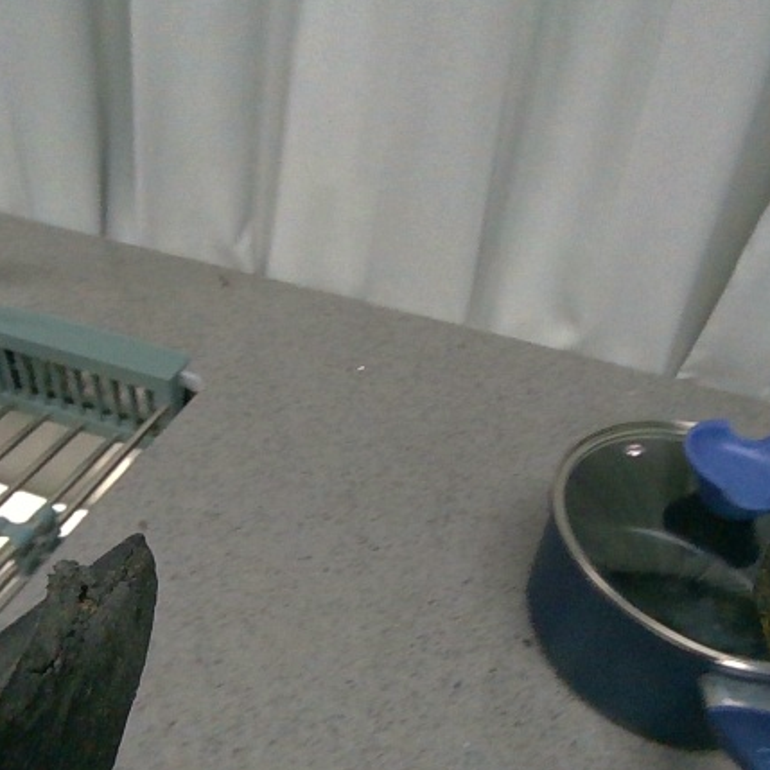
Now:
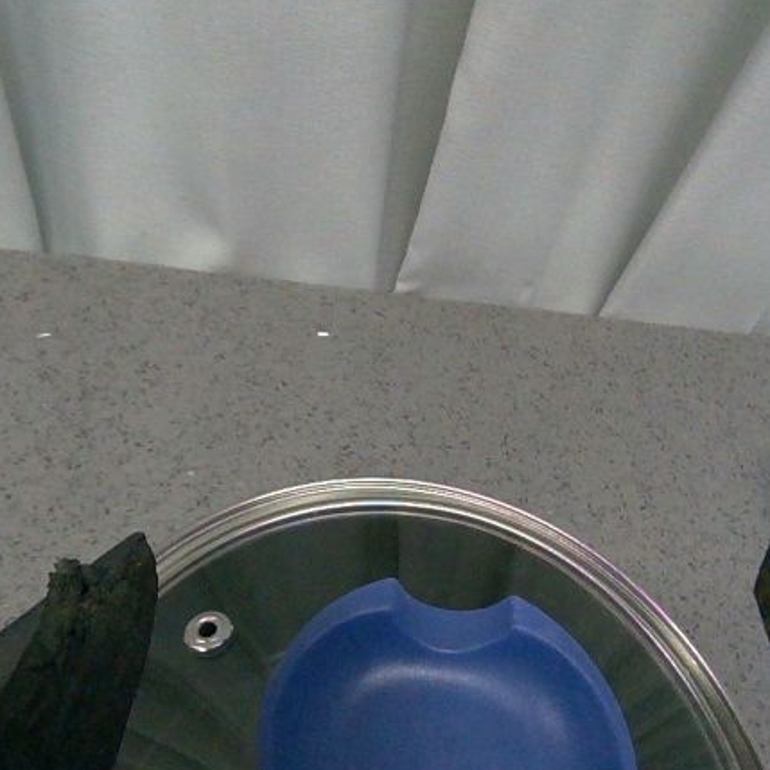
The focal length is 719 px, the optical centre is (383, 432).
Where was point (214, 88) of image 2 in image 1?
[599, 248]
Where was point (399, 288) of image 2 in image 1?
[679, 375]
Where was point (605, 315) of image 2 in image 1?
out of view
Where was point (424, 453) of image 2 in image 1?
hidden
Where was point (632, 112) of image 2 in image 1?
out of view
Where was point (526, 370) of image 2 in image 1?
[763, 434]
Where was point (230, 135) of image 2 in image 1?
[601, 273]
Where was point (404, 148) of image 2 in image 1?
[702, 290]
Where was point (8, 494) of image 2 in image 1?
[468, 435]
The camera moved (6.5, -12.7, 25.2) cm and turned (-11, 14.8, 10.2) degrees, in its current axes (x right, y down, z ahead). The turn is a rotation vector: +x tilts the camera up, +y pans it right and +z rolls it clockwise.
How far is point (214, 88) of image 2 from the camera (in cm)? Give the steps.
In image 1: (599, 248)
Lens distortion: small
With the camera's turn undone = (599, 248) rotated by (11, -14.8, -10.2) degrees = (367, 81)
Shift in x = 367 - 214 = 153 px
Pixels from centre = 367 - 383 = -16 px
Depth = (focal length · move right - pixels from centre · move ahead) / shift = (719 · 6.5 - (-16) · 25.2) / 153 = (4673.5 - (-403.2)) / 153 = 5076.7 / 153 = 33.2 cm
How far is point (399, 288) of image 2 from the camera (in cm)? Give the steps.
In image 1: (679, 375)
Lens distortion: small
With the camera's turn undone = (679, 375) rotated by (11, -14.8, -10.2) degrees = (460, 206)
Shift in y = 206 - 288 = -82 px
Pixels from centre = 206 - 432 = -226 px
Depth = (focal length · move down - pixels from centre · move ahead) / shift = (719 · (-12.7) - (-226) · 25.2) / (-82) = (-9131.3 - (-5695.2)) / (-82) = -3436.1 / (-82) = 41.9 cm
